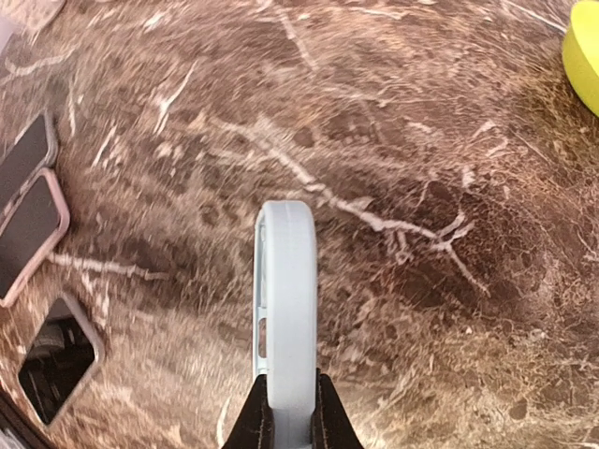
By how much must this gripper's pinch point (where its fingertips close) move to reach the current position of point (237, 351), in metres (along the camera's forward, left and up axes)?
(0.108, 0.036, -0.032)

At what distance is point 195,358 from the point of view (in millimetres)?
206

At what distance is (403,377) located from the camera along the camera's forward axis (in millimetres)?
180

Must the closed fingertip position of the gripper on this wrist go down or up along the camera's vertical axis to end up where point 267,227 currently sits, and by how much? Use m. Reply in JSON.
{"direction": "up", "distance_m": 0.051}

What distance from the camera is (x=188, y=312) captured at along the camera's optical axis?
0.212 m

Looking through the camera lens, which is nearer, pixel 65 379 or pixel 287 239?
pixel 287 239

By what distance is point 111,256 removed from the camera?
0.756 feet

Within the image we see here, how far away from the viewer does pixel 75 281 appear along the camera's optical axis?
0.774 feet

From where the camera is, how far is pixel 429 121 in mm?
199

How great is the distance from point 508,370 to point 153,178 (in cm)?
29.5

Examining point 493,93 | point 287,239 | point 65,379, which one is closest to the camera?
point 287,239

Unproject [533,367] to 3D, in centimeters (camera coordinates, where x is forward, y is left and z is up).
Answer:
(16.2, -16.7, -9.8)

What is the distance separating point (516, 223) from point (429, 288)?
0.252ft

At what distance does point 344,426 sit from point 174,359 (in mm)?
183

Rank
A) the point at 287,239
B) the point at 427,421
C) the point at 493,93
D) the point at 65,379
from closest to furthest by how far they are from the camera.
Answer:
the point at 287,239 < the point at 427,421 < the point at 493,93 < the point at 65,379

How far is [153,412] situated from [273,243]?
0.728 ft

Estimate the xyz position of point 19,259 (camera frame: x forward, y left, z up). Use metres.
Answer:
(0.242, 0.274, -0.035)

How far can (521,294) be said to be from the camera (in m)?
0.172

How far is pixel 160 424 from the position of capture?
204mm

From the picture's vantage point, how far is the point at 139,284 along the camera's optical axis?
8.74 inches

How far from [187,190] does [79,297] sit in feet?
0.462

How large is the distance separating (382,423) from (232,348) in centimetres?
11.3

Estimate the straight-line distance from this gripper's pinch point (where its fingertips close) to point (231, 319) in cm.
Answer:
11.9

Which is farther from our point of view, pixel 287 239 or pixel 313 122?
pixel 313 122

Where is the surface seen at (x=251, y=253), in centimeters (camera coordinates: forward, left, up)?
(20.9, 2.6, -1.9)

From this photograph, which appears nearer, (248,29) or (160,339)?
(160,339)

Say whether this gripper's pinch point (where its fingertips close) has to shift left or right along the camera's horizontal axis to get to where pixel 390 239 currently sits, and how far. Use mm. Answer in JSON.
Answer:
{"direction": "right", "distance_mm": 62}
